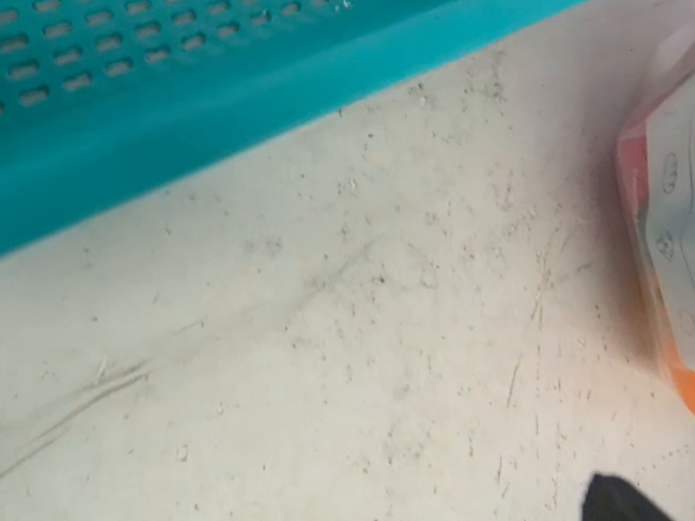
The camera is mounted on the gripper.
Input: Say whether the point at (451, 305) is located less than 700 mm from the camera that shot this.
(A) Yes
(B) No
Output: A
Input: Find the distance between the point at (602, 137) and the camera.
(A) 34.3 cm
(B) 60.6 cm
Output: A
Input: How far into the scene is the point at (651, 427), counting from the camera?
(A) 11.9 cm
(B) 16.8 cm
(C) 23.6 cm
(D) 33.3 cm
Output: D
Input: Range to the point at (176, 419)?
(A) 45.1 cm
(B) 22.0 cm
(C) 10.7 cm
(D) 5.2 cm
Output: B
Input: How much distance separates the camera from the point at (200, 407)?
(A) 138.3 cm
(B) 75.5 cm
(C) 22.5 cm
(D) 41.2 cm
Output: C
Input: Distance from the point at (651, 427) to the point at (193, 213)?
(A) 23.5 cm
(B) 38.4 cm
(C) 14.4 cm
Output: A
